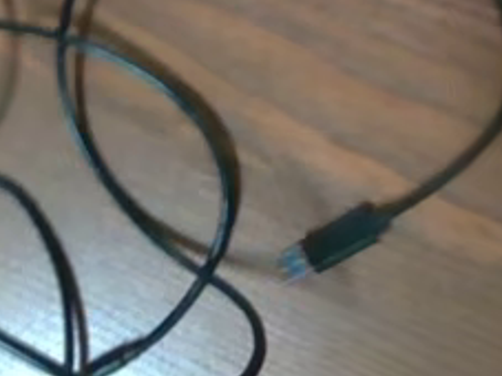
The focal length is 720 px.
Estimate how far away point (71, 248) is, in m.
0.311
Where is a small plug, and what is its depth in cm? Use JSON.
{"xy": [352, 231], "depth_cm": 27.7}
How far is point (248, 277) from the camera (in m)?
0.293
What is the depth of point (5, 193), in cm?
31.8
